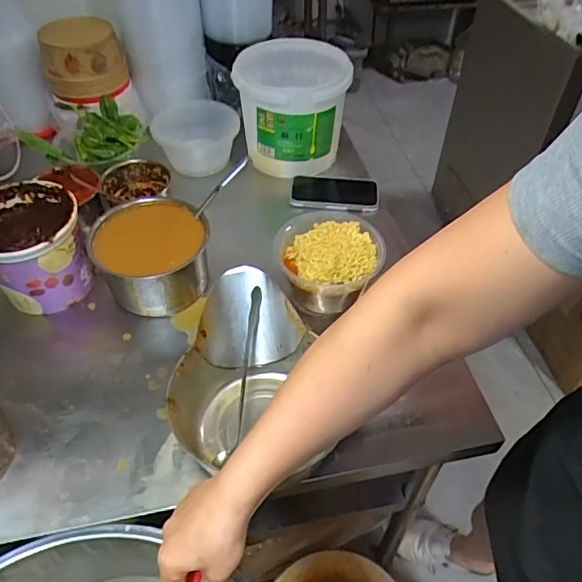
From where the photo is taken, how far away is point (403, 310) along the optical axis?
0.363m

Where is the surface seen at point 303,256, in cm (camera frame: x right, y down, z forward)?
(1.9, -5.1, 76.0)

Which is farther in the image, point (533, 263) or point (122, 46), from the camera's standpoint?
point (122, 46)

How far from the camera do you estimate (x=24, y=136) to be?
3.041ft

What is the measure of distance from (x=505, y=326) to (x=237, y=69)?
2.341 feet

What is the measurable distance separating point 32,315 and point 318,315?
44.2 cm

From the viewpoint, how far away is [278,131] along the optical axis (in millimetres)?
926

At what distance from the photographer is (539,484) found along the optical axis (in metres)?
0.504

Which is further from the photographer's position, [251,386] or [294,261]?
[294,261]

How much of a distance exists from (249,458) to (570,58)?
174.9 centimetres

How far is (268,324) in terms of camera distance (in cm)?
70.7

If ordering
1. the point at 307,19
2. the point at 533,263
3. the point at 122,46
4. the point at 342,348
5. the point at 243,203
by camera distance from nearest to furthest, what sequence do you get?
the point at 533,263 < the point at 342,348 < the point at 243,203 < the point at 122,46 < the point at 307,19

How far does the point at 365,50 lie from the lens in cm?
263.3

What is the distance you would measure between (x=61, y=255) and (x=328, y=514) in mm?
595

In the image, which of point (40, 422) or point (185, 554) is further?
point (40, 422)

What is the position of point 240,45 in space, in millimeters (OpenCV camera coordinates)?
(-102, -499, 1050)

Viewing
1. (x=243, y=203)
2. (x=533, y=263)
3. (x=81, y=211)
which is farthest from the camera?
(x=243, y=203)

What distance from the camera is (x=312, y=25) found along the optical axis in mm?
2395

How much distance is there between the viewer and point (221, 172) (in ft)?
3.336

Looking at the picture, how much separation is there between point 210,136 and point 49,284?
52.7 centimetres

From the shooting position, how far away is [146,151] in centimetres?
95.3

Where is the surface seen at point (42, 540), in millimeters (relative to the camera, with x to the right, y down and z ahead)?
(-265, 266, 550)

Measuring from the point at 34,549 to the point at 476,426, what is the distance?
0.519m
